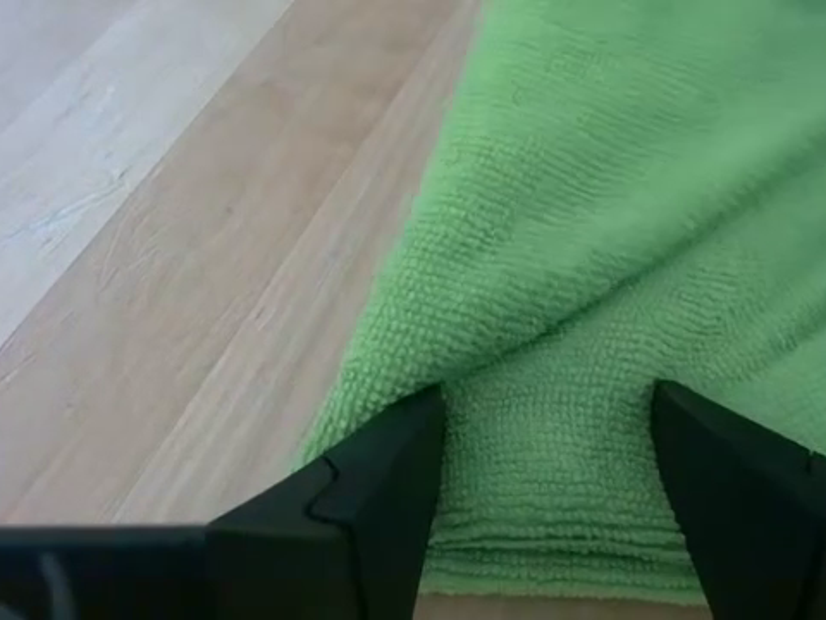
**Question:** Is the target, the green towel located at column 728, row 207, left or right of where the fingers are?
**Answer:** right

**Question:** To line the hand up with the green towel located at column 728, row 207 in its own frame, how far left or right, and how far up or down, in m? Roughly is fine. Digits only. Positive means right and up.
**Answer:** (0.04, 0.04)

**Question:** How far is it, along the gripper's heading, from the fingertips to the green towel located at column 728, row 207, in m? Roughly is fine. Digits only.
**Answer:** 0.02

